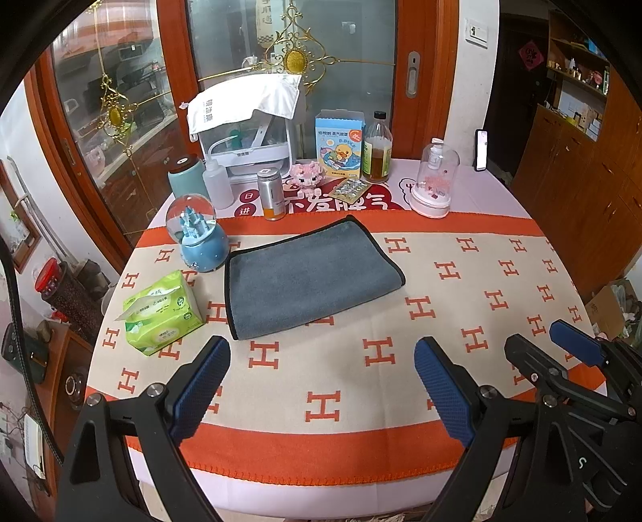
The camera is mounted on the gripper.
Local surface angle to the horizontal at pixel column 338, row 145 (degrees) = 90
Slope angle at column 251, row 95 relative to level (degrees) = 41
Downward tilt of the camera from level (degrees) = 49
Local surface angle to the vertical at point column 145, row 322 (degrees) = 76
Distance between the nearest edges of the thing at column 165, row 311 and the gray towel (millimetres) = 42
